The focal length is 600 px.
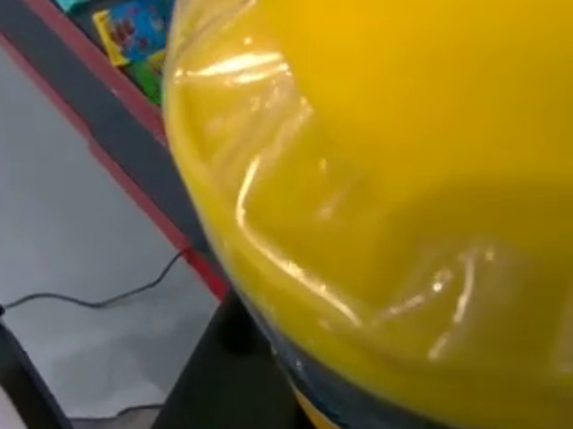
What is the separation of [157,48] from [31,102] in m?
0.811

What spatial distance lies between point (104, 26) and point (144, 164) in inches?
16.75

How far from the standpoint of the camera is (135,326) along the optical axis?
1298 millimetres

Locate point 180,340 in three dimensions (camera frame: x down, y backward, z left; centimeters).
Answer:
(25.5, -126.5, 20.7)

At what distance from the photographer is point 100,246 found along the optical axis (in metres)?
1.399

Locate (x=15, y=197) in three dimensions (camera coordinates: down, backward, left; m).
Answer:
(-0.042, -1.513, 0.622)

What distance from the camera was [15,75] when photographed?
1.697 m

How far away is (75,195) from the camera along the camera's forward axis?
1.475 metres

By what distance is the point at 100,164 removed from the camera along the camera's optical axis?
4.891ft

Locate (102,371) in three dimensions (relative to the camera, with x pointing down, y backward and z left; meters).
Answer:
(0.312, -1.268, 0.357)

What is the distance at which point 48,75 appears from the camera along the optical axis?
1.552m

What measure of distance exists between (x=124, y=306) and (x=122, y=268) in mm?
87

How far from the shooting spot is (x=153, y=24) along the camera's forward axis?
0.983 m

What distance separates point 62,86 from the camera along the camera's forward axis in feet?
5.004

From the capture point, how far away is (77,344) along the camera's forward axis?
4.292 ft
